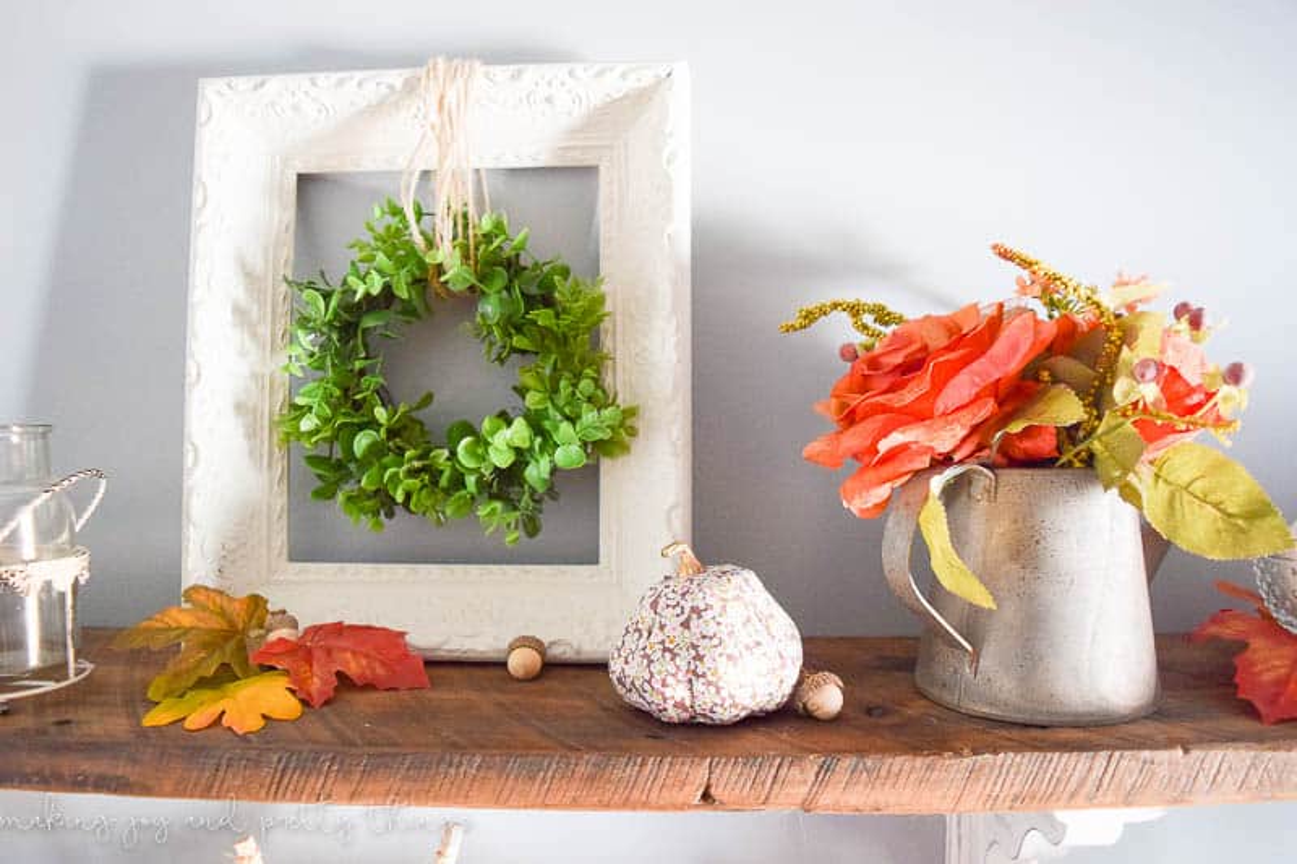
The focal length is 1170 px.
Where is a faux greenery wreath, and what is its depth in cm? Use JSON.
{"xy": [393, 430], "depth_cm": 77.2}
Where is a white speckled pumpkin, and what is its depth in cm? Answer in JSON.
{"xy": [707, 647], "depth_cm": 60.7}
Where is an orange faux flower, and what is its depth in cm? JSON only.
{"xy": [933, 401], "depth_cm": 60.6}
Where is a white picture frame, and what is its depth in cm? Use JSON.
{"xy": [260, 316], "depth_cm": 79.7}
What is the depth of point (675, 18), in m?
0.835
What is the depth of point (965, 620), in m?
0.636
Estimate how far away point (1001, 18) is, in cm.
82.8
